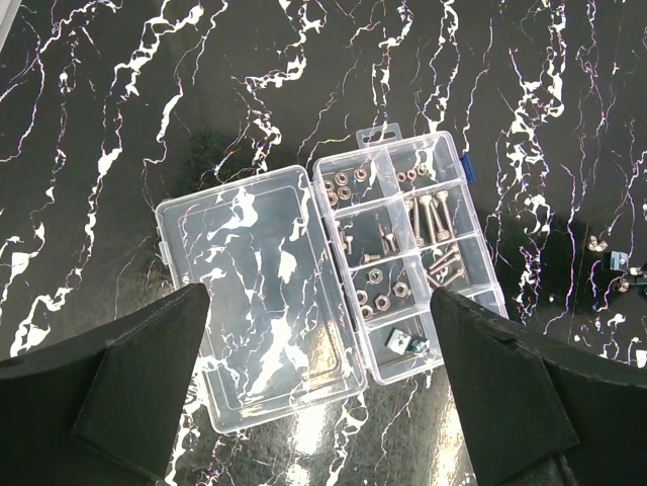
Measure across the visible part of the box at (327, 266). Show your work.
Physical size ≈ 21.1 cm
Edge pixels: (296, 166), (365, 385)
Apparent size = sqrt((365 - 296)^2 + (385 - 166)^2) = 230 px
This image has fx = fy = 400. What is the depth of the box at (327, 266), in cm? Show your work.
Depth = focal length * physical size / apparent size = 400 * 21.1 / 230 = 36.7 cm
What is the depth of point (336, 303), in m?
0.364
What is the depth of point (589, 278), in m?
0.415
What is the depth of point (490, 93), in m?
0.418
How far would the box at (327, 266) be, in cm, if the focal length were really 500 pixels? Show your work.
Depth = focal length * physical size / apparent size = 500 * 21.1 / 230 = 45.9 cm
